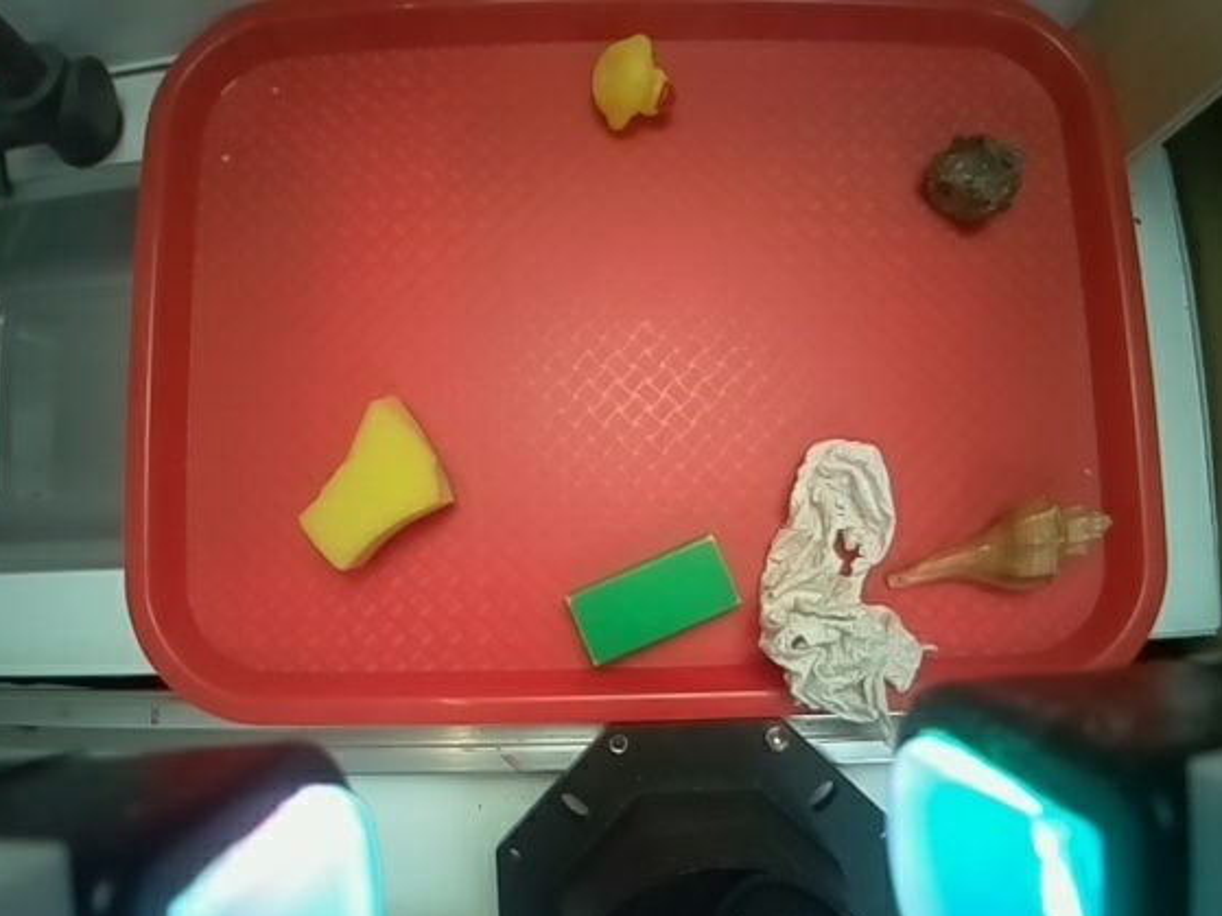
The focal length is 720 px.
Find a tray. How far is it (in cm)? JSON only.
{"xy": [193, 329], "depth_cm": 29.1}
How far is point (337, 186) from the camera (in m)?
0.296
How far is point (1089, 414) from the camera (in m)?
0.296
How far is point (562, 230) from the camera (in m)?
0.294
